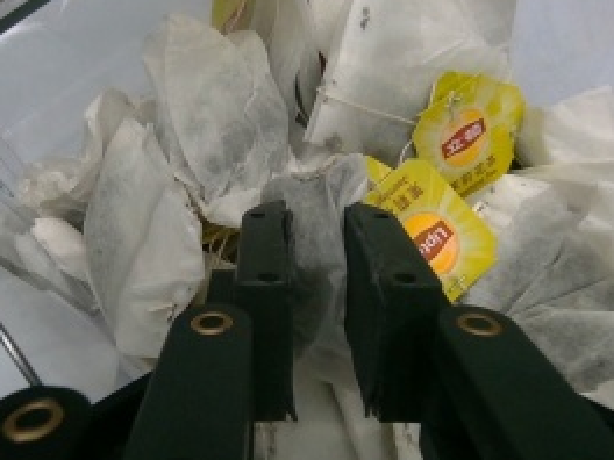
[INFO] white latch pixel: Not visible
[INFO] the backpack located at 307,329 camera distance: Not in frame
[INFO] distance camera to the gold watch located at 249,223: Not in this picture
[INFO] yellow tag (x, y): 440,226
